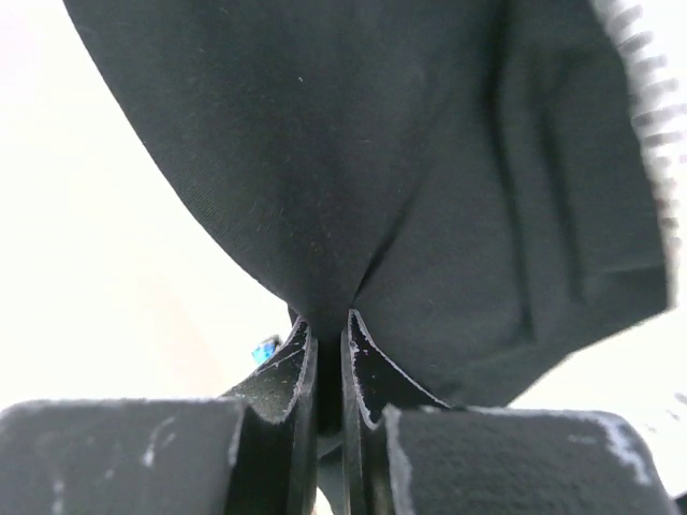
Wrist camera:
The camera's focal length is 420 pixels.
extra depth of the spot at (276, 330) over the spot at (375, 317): 8.7 centimeters
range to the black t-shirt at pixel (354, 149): 17.9 centimeters
